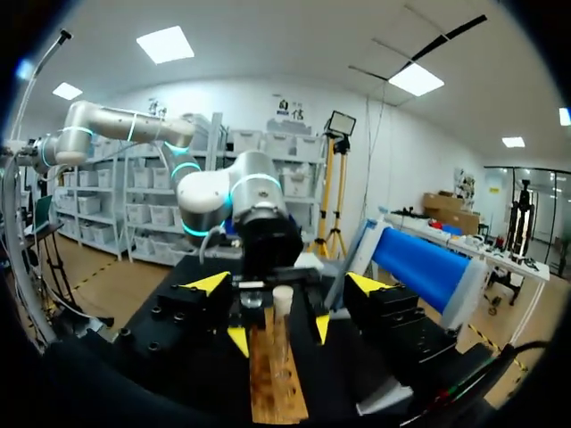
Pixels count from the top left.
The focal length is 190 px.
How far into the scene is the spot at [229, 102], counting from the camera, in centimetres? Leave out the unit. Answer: 216.2
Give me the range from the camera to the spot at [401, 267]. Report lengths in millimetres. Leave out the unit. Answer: 238
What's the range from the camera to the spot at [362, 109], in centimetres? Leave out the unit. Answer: 241.4
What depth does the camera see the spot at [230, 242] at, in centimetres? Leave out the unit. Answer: 26.8
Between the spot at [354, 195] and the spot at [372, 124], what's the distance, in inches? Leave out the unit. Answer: 45.5
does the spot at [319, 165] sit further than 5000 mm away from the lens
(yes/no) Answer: No
